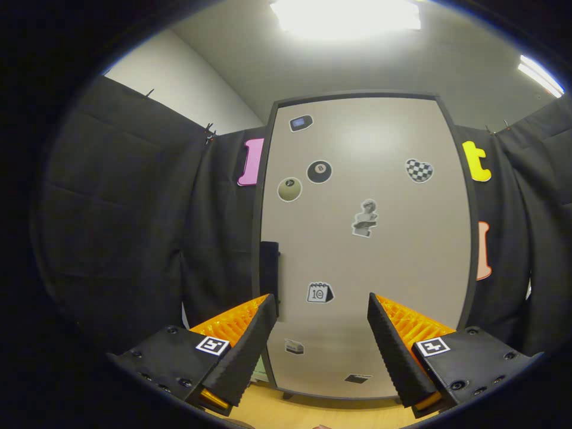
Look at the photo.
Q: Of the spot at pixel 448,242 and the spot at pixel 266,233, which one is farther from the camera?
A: Probably the spot at pixel 266,233.
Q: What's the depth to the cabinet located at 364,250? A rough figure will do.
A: Its depth is about 10 inches.
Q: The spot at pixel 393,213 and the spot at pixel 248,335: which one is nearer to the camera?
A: Should be the spot at pixel 248,335.
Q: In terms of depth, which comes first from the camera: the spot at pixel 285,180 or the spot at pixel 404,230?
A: the spot at pixel 404,230
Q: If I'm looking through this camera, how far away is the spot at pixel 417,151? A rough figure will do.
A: It's about 10 inches away.
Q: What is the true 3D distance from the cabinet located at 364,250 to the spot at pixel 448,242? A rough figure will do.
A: They're about 5 inches apart.
